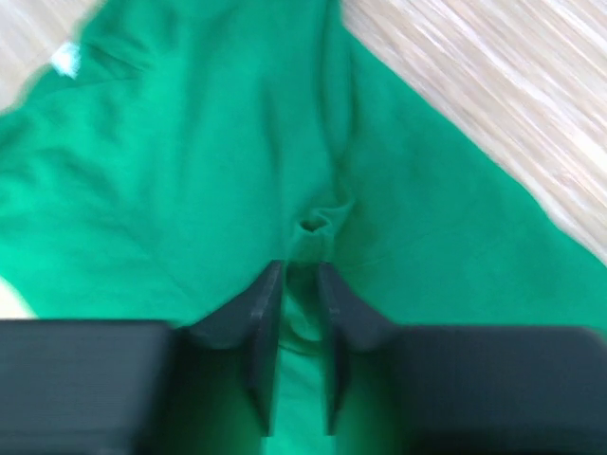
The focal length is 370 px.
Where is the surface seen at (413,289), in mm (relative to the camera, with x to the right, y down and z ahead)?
(49, 28, 167)

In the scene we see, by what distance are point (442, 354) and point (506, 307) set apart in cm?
15.0

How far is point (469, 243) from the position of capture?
16.1 cm

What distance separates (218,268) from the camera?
17.7cm

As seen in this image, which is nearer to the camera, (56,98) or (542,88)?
(542,88)

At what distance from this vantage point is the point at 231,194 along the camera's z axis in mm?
177

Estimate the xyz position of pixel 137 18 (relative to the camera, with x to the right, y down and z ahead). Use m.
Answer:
(-0.086, -0.108, 0.190)

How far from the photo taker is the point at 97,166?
0.188 m

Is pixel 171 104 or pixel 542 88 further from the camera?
pixel 171 104

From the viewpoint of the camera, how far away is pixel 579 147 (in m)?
0.159

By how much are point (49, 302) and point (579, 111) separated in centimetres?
26.0

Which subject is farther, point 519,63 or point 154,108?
point 154,108

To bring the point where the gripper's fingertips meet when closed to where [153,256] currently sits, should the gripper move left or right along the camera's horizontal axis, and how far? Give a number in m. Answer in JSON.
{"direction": "left", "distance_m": 0.071}

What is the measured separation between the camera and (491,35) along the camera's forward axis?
0.544 ft

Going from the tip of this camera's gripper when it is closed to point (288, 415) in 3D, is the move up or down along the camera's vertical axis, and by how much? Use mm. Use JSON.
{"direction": "down", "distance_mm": 67}

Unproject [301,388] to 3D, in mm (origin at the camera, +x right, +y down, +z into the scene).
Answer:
(-2, 72, 166)

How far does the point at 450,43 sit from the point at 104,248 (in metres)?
0.191

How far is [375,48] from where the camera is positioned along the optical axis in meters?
0.176

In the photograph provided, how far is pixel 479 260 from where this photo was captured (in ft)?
0.529

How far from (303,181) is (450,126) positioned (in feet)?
0.233

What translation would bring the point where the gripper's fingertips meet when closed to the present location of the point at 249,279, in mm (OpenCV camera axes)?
(-23, 6, 24)

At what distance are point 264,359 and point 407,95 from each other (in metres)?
0.140

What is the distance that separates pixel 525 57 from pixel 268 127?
0.119m

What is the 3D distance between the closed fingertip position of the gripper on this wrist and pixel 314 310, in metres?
0.027

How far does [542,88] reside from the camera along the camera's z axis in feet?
0.531
